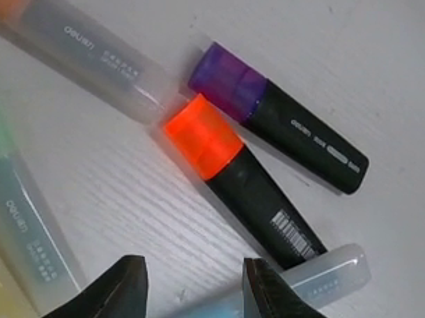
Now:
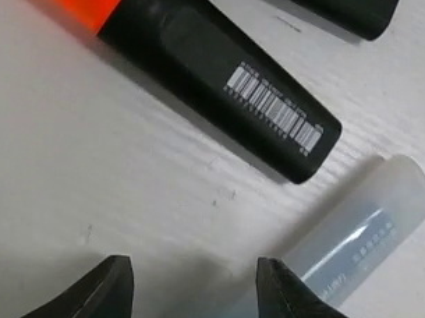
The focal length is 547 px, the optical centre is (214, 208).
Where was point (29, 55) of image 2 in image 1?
[162, 186]
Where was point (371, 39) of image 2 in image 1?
[348, 194]
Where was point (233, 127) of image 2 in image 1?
[273, 239]
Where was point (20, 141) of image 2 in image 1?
[151, 236]
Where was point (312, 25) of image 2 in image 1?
[316, 182]
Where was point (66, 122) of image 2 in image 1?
[178, 227]
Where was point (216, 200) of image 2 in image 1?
hidden
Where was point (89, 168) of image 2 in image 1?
[188, 255]
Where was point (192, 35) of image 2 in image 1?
[258, 186]
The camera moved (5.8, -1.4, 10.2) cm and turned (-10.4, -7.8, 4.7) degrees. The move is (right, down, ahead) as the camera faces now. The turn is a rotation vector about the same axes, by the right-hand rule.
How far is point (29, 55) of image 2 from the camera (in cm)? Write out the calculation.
Same point in image 1: (162, 186)
Lens distortion: small
Corrected for the turn = (162, 186) rotated by (10.4, 7.8, -4.7) degrees = (231, 86)
Shift in x = 231 - 29 = 202 px
Pixels from centre = 231 - 214 = 17 px
Depth = (focal length * move right - pixels from centre * move ahead) / shift = (547 * 5.8 - 17 * 10.2) / 202 = (3172.6 - 173.4) / 202 = 2999.2 / 202 = 14.8 cm
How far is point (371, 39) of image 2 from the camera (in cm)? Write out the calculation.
Same point in image 1: (348, 194)
Lens distortion: small
Corrected for the turn = (348, 194) rotated by (10.4, 7.8, -4.7) degrees = (429, 75)
Shift in x = 429 - 371 = 58 px
Pixels from centre = 429 - 214 = 215 px
Depth = (focal length * move right - pixels from centre * move ahead) / shift = (547 * 5.8 - 215 * 10.2) / 58 = (3172.6 - 2193) / 58 = 979.6 / 58 = 16.9 cm
